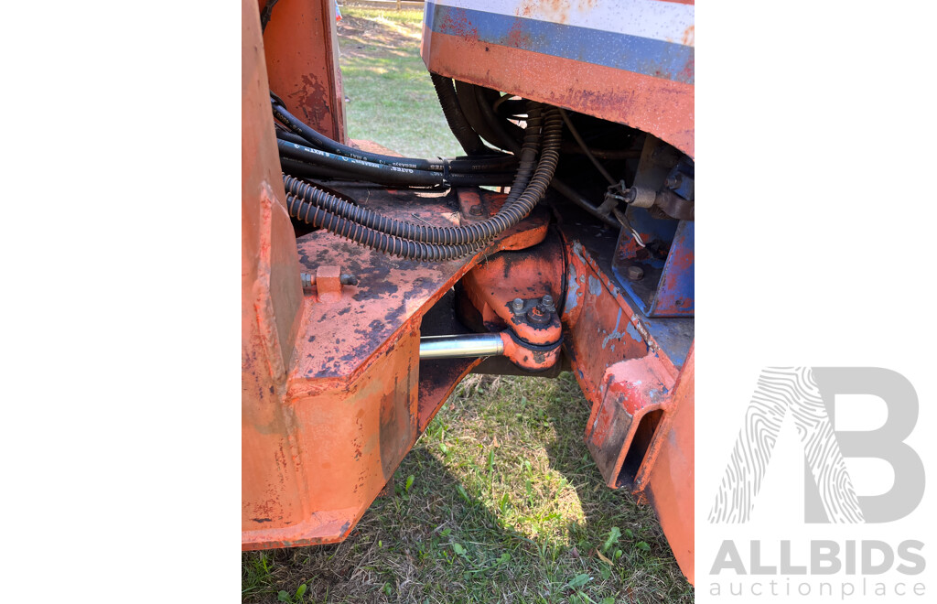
Operator: depth check: the surface at [314, 440] vs the chrome piston rod, which is farther
Reply in plain English.
Robot: Seen from the camera, of the surface at [314, 440] and the chrome piston rod the further one is the chrome piston rod.
Operator: Could you estimate how far the black corrugated hose sleeve located at [467, 232] is from the camera? In meters, please. A rough figure will do. Reply in plain English.
Robot: From the viewpoint of this photo, the black corrugated hose sleeve located at [467, 232] is 1.8 meters away.
Operator: Give me the range from the camera to the surface at [381, 275]. In meters, please. A rough figure will do. Reply in plain English.
Robot: The surface at [381, 275] sits 1.7 meters from the camera.
Operator: Find the real distance, not the image one, between the black corrugated hose sleeve located at [467, 232] and the surface at [477, 10]. In meters, please. A rough figure will do. Reply in plain English.
Robot: The 3D distance between the black corrugated hose sleeve located at [467, 232] and the surface at [477, 10] comes to 0.5 meters.
Operator: Let me know the depth of the surface at [651, 404]. In meters, please. A rough figure will do. Reply in plain English.
Robot: The surface at [651, 404] sits 1.5 meters from the camera.
Operator: What is the depth value of the surface at [477, 10]? In meters, please. A rough figure will do. Reply in plain English.
Robot: The surface at [477, 10] appears at a camera distance of 1.7 meters.
